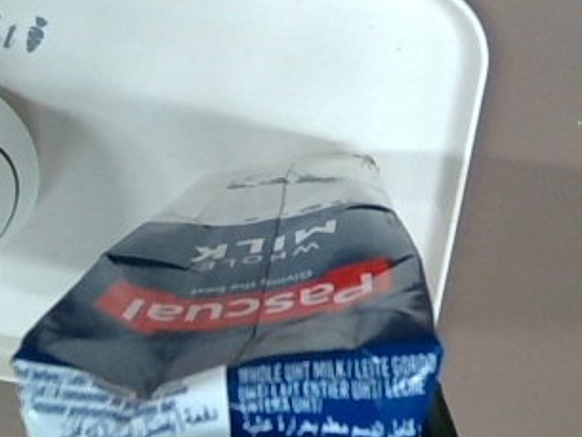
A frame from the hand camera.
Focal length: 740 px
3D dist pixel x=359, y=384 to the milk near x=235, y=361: 0.7 inches
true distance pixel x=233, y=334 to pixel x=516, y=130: 9.0 inches
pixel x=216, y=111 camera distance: 12.6 inches
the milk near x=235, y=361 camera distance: 4.4 inches
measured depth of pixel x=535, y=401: 14.7 inches
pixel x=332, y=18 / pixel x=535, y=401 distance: 8.5 inches
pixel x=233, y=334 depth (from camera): 4.8 inches
